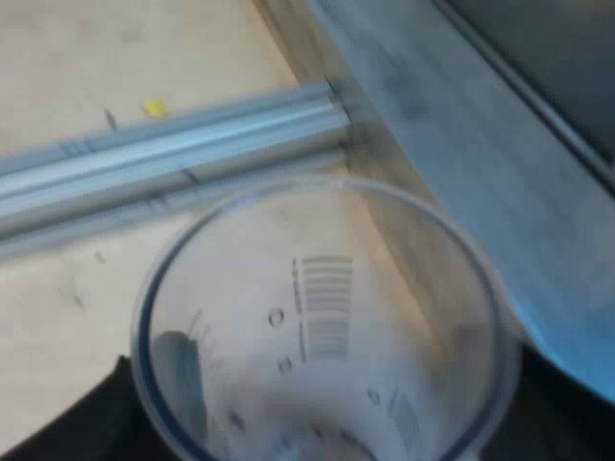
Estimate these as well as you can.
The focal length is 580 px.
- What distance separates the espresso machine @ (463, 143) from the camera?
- 199 mm
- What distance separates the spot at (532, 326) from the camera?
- 153 mm
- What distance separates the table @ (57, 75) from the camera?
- 311 mm
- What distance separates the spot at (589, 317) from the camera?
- 154 mm
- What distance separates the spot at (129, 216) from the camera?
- 242 mm
